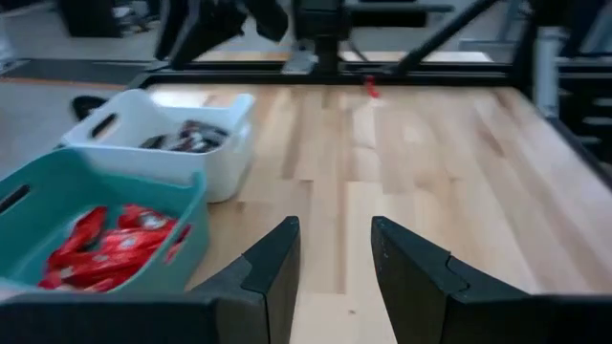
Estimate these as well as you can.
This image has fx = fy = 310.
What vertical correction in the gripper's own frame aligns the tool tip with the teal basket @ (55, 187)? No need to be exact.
Go 0.07 metres down.
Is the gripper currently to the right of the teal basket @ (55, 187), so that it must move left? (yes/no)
yes
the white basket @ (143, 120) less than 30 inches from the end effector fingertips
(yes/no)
yes
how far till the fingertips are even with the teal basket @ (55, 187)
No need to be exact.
Estimated 0.21 metres.
